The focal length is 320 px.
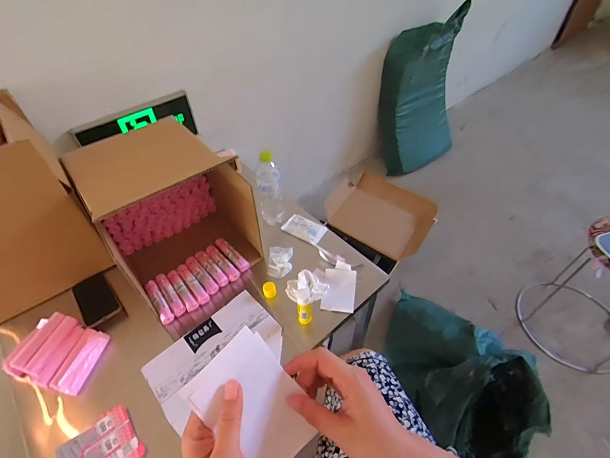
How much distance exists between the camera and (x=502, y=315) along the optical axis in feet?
4.56

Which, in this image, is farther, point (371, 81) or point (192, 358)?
point (371, 81)

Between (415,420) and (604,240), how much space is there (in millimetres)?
866

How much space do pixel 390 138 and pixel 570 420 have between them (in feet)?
4.96

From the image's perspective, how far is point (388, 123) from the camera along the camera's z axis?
1.89 meters

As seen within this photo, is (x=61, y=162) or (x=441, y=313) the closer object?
(x=61, y=162)

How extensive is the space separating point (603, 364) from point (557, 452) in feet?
1.31

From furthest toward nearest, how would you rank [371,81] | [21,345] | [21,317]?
1. [371,81]
2. [21,317]
3. [21,345]

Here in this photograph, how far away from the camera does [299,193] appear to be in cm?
190.5

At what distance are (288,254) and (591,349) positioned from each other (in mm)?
1278

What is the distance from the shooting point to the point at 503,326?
4.563 ft

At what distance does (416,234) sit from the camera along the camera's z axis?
1.58m

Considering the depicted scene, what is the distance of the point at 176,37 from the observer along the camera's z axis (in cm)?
125.2

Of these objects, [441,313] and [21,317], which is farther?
[441,313]

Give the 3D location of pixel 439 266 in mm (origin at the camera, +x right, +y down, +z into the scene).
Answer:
(618, 174, 1482)

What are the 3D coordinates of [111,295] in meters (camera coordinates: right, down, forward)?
(-0.490, 0.170, 0.820)

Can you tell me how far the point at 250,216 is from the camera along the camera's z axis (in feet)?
2.61

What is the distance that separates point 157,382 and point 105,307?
25.6 cm

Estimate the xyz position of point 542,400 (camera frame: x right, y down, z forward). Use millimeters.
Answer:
(566, 409, 771)

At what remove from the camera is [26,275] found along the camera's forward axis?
75.6 centimetres

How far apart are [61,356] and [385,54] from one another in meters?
1.75

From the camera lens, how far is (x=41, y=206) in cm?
68.7

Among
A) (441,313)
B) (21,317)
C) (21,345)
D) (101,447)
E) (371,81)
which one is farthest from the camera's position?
(371,81)
